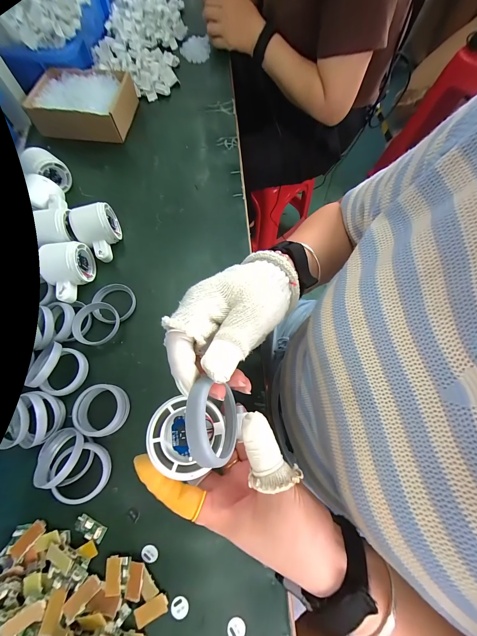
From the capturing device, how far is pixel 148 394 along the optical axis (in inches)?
12.72

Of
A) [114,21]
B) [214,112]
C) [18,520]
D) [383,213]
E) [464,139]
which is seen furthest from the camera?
[114,21]

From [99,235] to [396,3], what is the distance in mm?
749

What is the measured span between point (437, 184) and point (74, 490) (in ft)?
1.440

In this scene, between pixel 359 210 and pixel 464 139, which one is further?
pixel 359 210

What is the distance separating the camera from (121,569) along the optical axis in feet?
0.849

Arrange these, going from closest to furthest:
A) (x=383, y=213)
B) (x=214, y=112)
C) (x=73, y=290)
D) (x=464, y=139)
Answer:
1. (x=464, y=139)
2. (x=383, y=213)
3. (x=73, y=290)
4. (x=214, y=112)

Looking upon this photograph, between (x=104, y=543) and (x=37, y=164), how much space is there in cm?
53.3

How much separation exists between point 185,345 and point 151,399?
0.585ft

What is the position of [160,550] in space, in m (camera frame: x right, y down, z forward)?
(-0.081, 0.243, 0.266)

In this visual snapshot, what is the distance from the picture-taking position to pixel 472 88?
3.908ft

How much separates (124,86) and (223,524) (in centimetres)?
71.2

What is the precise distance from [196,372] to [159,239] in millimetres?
329

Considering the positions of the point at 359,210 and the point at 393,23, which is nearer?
the point at 359,210

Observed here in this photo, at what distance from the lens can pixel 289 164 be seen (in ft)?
2.594

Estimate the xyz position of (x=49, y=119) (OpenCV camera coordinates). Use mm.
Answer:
(-352, -369, 475)

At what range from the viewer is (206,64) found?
0.576 meters

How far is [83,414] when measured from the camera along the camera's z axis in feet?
1.000

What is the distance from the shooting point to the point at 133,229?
16.69 inches

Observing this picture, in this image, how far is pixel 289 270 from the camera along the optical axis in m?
0.225

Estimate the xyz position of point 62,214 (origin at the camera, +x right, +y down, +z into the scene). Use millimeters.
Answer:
(-260, -154, 378)

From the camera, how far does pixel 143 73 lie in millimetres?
537
